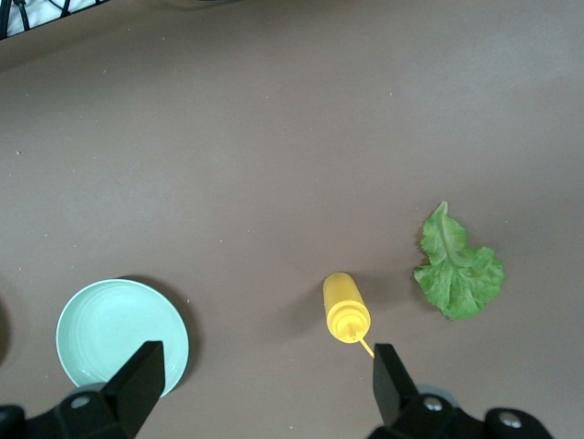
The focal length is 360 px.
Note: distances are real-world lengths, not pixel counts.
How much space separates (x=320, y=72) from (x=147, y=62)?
0.24 metres

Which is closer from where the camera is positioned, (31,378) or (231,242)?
(231,242)

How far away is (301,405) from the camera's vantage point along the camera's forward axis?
0.55 meters

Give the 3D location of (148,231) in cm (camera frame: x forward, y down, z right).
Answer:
(52.9, 1.8, -21.1)

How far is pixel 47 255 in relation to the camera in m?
0.54

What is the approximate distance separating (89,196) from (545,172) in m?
0.66

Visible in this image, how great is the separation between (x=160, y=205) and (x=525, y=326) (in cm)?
56.9

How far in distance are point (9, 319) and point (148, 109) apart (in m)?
0.39

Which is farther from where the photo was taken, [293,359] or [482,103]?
[293,359]

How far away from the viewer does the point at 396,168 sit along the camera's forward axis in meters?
0.50

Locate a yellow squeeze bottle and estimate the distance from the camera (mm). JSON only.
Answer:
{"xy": [347, 308], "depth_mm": 387}

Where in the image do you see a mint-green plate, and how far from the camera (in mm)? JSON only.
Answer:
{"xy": [122, 334], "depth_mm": 541}

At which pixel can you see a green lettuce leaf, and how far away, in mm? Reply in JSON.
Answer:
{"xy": [457, 271], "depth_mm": 506}

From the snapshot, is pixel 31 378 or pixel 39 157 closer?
pixel 39 157

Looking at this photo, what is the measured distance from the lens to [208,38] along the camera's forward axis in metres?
0.49

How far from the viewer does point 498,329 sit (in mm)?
523

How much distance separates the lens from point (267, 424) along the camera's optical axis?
0.56 m

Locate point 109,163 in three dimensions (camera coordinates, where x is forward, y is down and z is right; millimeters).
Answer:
(520, -82, -266)

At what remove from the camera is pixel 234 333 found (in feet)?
1.77

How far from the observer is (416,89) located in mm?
490
